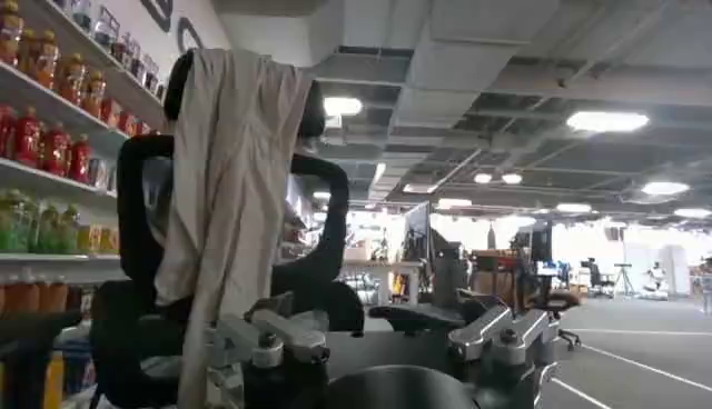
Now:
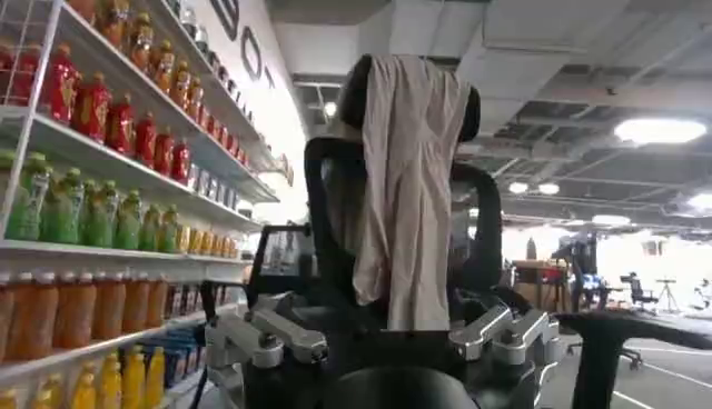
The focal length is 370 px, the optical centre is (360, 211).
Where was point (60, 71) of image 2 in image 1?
out of view
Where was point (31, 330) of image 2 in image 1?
out of view
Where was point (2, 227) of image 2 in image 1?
out of view
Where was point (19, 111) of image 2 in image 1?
out of view
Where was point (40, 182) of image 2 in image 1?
out of view
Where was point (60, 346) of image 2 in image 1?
out of view
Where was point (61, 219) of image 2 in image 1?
out of view
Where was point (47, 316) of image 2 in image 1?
out of view
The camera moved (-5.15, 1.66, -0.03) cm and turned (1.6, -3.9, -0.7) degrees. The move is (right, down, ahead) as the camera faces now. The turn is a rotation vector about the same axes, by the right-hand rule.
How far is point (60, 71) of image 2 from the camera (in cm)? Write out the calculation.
Match in image 1: out of view, so can't triangulate
Depth ~ 81.4 cm
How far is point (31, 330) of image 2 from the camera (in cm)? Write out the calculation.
Match in image 1: out of view, so can't triangulate
Depth ~ 79.3 cm
